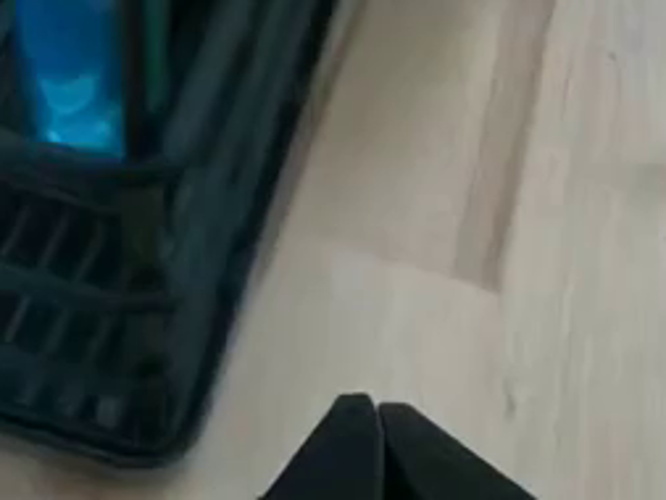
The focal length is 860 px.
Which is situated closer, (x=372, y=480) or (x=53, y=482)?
(x=372, y=480)

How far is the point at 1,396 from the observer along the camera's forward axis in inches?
5.00

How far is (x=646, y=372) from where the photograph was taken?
153mm

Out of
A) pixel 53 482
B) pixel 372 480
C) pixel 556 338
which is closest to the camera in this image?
pixel 372 480

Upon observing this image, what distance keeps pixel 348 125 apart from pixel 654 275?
0.066m

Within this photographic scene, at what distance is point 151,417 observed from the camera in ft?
0.415

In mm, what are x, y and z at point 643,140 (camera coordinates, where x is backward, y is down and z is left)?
(-186, -23, -66)

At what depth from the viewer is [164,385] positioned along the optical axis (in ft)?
0.421

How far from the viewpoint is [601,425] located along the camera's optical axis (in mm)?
145

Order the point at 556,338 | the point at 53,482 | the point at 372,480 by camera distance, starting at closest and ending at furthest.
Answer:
the point at 372,480 < the point at 53,482 < the point at 556,338

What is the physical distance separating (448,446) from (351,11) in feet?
0.417

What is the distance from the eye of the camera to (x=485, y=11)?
0.667 feet

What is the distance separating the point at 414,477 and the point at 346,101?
11.1 cm

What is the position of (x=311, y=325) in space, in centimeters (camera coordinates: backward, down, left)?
(-14.7, 1.3, 0.4)

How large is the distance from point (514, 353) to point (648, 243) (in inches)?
1.61

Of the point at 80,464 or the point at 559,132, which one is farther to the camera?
the point at 559,132

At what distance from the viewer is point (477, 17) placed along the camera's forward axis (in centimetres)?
20.2

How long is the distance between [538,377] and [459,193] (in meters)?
0.041

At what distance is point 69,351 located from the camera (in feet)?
0.433

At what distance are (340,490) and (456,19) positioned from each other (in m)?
0.146

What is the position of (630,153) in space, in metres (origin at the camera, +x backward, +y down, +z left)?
(-0.184, -0.020, -0.063)

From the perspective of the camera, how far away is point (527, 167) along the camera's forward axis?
0.580 ft

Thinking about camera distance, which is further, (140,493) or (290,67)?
(290,67)
